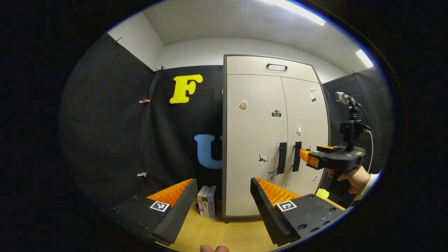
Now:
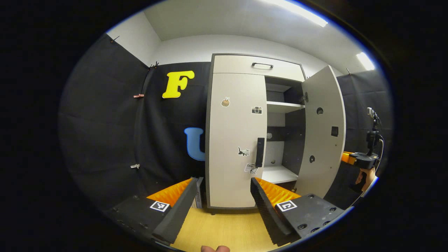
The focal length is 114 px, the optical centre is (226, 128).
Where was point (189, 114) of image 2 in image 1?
[198, 120]
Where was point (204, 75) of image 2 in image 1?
[213, 79]
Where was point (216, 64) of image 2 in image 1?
[230, 65]
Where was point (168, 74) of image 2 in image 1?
[174, 78]
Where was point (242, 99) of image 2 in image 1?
[260, 102]
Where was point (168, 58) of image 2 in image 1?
[173, 62]
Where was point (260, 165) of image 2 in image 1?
[282, 171]
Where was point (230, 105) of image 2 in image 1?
[248, 108]
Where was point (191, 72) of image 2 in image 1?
[199, 76]
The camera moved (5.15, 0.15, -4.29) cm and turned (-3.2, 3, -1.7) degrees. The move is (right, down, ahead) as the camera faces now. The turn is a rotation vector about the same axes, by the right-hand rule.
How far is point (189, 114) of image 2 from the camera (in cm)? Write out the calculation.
Same point in image 1: (198, 120)
Lens distortion: small
Corrected for the turn = (198, 120) rotated by (3.2, -3, 1.7) degrees = (192, 112)
Parallax in x = 192 − 189 = 3 px, too small to triangulate
Depth ≈ 89.2 cm
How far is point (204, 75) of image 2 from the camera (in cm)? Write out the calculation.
Same point in image 1: (213, 79)
Lens distortion: too large to triangulate
Depth ≈ 91.9 cm
